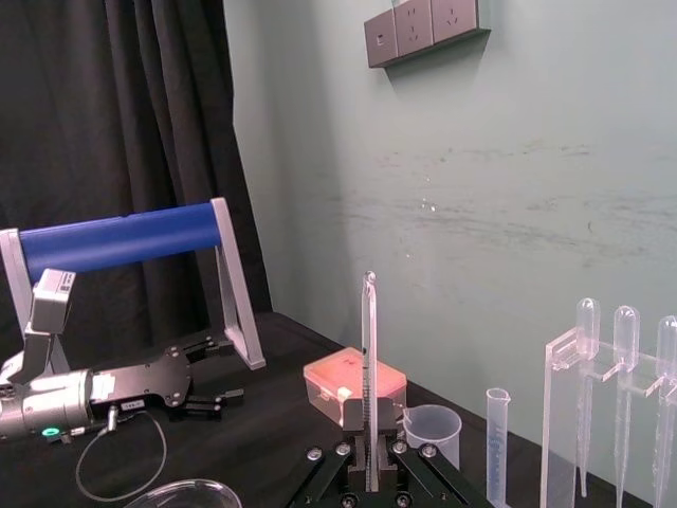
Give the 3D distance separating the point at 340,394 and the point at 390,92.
~62.9 cm
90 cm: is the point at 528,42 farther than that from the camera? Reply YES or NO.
NO
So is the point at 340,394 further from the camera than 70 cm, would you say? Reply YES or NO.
NO
